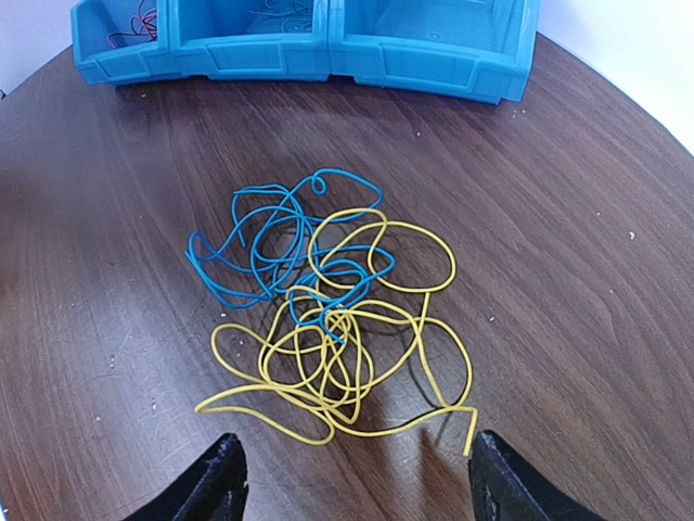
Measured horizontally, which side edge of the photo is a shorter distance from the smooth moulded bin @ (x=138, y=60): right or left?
left

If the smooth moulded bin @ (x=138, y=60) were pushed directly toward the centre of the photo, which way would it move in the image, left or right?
right

